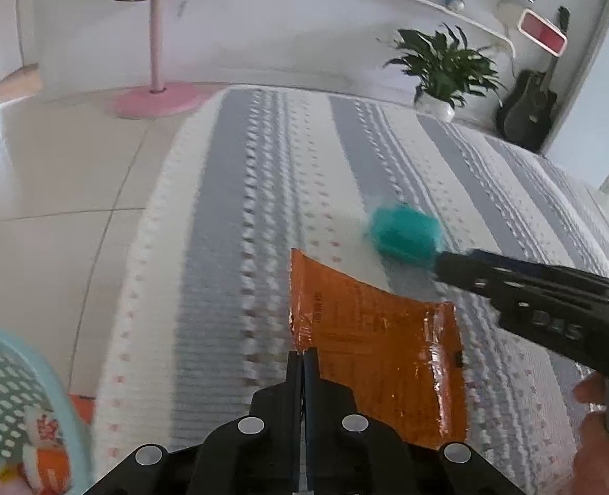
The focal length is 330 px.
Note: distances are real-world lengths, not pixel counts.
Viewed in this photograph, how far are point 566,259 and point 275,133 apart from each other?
312mm

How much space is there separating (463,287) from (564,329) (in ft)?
0.20

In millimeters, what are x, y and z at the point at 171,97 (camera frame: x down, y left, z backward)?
(-627, 537, -1162)

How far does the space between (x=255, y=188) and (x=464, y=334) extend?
16.8 centimetres

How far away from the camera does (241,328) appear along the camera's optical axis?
15.5 cm

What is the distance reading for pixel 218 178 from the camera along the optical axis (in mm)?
230

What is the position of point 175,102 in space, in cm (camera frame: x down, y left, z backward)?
(-58.6, 50.8, -113.7)

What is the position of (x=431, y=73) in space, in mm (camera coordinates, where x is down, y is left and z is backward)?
(-756, -537, -1185)

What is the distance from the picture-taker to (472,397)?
0.478 feet

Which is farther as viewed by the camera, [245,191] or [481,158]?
[481,158]

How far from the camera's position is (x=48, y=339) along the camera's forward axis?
0.48 metres

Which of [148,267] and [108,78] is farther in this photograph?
[108,78]

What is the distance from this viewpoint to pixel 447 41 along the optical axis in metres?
1.20

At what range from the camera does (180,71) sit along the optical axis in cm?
131.0

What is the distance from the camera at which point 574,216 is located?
33.1 centimetres

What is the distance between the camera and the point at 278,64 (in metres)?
1.38

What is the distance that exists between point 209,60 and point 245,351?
1.54 meters

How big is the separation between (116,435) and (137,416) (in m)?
0.01

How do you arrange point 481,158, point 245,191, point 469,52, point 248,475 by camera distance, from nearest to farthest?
point 248,475, point 245,191, point 481,158, point 469,52

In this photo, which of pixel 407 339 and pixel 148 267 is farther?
pixel 148 267

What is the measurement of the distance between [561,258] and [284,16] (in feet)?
4.77

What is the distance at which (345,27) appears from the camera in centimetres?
126.0

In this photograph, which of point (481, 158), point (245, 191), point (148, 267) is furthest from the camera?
point (481, 158)
